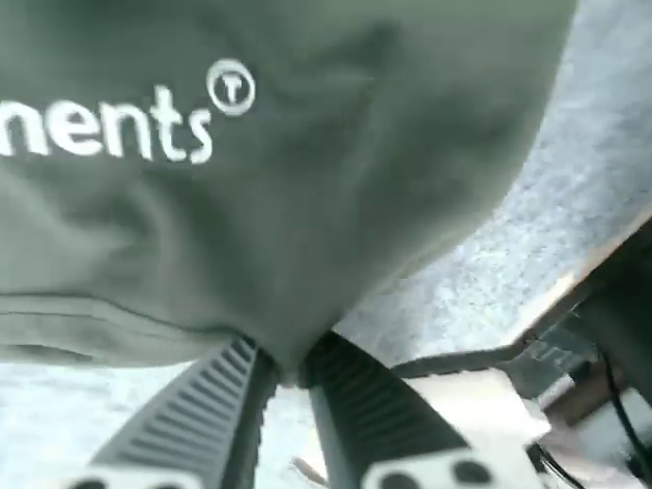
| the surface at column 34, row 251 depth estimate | 136 millimeters |
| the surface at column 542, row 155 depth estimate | 162 millimeters |
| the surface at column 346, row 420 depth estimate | 90 millimeters |
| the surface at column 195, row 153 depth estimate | 128 millimeters |
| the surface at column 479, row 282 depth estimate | 196 millimeters |
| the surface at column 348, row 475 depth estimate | 78 millimeters |
